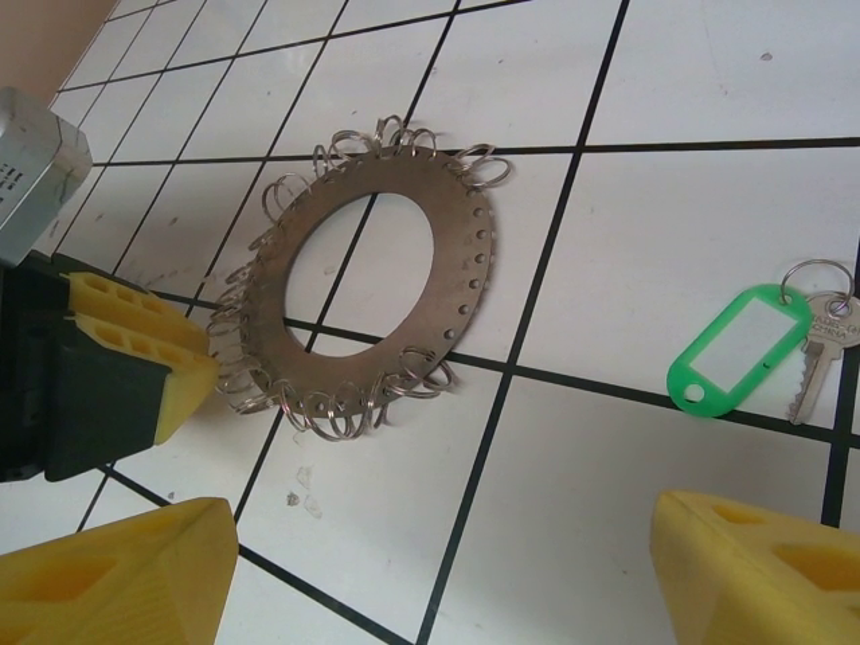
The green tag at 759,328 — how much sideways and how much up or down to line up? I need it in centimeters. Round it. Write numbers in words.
ten centimetres right / zero centimetres up

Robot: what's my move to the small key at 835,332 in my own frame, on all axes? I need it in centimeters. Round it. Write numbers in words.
twelve centimetres right / zero centimetres up / seven centimetres forward

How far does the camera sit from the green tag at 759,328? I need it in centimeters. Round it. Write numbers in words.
sixteen centimetres

